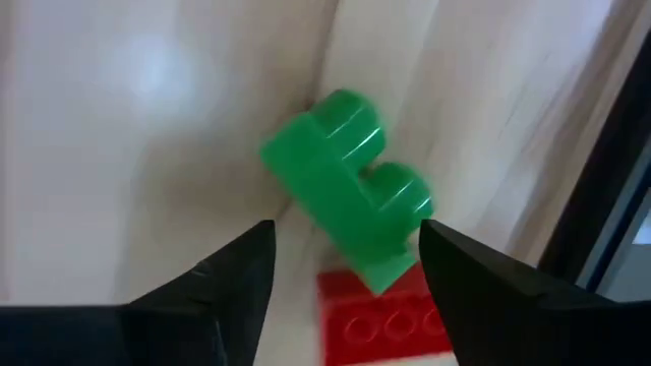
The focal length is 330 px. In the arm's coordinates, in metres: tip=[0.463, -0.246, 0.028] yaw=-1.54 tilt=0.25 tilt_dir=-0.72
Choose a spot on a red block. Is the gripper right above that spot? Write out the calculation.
Red block: pixel (385, 326)
Going straight down, the gripper lands at: (354, 236)
Error right in the picture ≈ 0.017 m
Error up in the picture ≈ -0.043 m
Picture right, in the arm's axes = (cos(yaw), sin(yaw)) = (cos(-1.54), sin(-1.54)) = (0.031, -1.000)
Picture up, in the arm's axes = (-sin(yaw), cos(yaw)) = (1.000, 0.031)
Move = error right · picture right + error up · picture up = 0.017 · (0.031, -1.000) + (-0.043) · (1.000, 0.031) = (-0.042, -0.018) m
Goal = tip + move = (0.463, -0.246) + (-0.042, -0.018) = (0.421, -0.264) m
Distance to move = √((-0.042)² + (-0.018)²) = 0.046 m
Lined up (within 0.02 m)? 0.046 ≥ 0.02, so no
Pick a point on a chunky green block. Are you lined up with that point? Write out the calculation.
Chunky green block: pixel (367, 202)
Going straight down, the gripper lands at: (354, 236)
Error right in the picture ≈ 0.003 m
Error up in the picture ≈ 0.012 m
Picture right, in the arm's axes = (cos(yaw), sin(yaw)) = (cos(-1.54), sin(-1.54)) = (0.031, -1.000)
Picture up, in the arm's axes = (-sin(yaw), cos(yaw)) = (1.000, 0.031)
Move = error right · picture right + error up · picture up = 0.003 · (0.031, -1.000) + 0.012 · (1.000, 0.031) = (0.012, -0.003) m
Goal = tip + move = (0.463, -0.246) + (0.012, -0.003) = (0.475, -0.249) m
Distance to move = √(0.012² + (-0.003)²) = 0.012 m
Lined up (within 0.02 m)? 0.012 < 0.02, so yes
